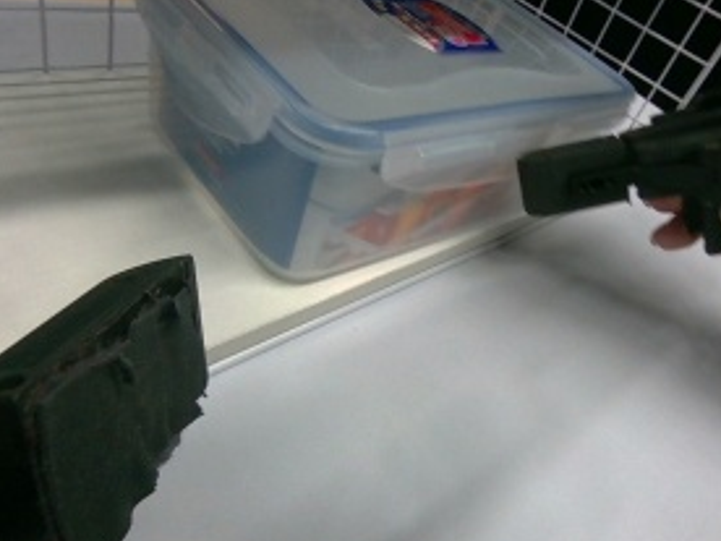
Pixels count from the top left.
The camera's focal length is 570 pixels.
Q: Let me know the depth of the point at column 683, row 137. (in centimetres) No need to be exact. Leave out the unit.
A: 19
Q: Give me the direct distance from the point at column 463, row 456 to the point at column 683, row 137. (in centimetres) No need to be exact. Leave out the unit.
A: 13
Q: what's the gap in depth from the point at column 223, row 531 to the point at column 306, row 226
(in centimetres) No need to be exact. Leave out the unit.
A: 3
